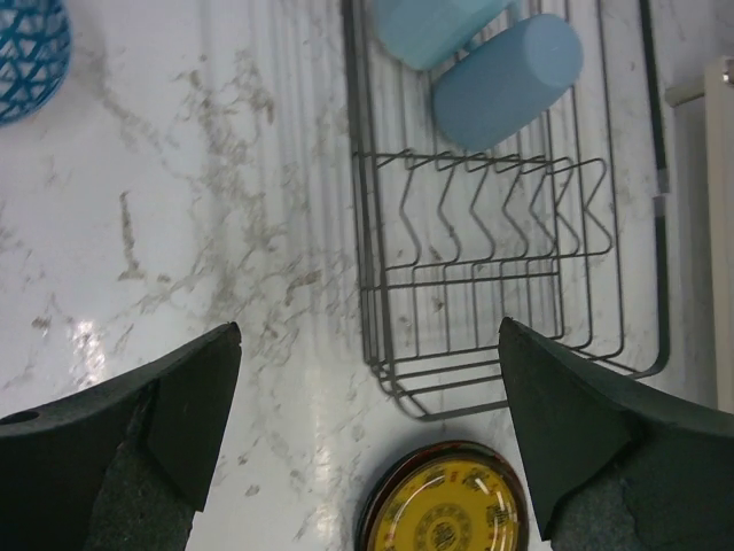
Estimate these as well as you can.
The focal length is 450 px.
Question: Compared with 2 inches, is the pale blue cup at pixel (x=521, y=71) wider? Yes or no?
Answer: Yes

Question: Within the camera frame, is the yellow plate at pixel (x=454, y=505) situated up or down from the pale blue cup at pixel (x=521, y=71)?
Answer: Down

